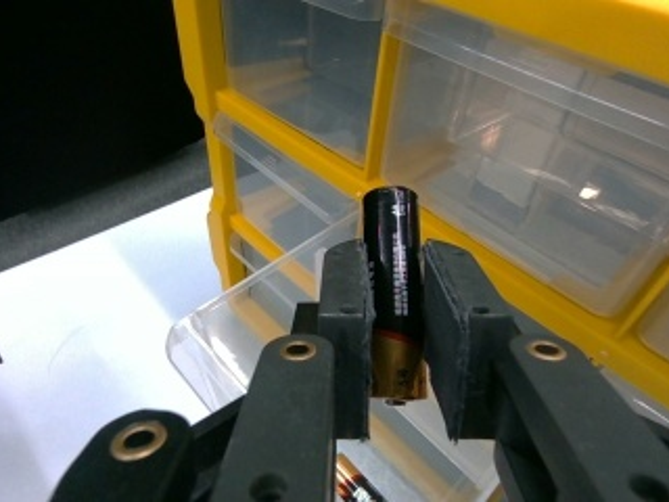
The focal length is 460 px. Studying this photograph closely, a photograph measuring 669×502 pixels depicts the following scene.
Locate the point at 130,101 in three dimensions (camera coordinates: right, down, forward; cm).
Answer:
(-57.6, -42.5, 131.0)

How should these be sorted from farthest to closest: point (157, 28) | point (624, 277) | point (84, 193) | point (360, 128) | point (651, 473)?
point (84, 193) → point (157, 28) → point (360, 128) → point (624, 277) → point (651, 473)

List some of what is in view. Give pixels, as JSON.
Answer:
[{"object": "open drawer", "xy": [226, 346]}]

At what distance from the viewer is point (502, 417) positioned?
7.0cm

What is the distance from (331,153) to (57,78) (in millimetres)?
1210

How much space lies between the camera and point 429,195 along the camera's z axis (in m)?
0.20

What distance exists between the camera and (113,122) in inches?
51.75

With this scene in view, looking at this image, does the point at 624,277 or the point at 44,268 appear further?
the point at 44,268

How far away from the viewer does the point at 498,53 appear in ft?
0.45

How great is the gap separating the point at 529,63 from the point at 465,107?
1.39 inches

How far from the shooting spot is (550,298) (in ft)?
0.56

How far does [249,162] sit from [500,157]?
6.06 inches

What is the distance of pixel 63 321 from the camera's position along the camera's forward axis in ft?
1.34

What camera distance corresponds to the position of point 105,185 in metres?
1.45

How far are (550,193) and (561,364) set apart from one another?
4.21 inches

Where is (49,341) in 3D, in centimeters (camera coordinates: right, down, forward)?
(-24.0, 7.7, 39.3)

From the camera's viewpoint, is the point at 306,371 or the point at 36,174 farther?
the point at 36,174

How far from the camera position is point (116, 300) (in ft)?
1.40
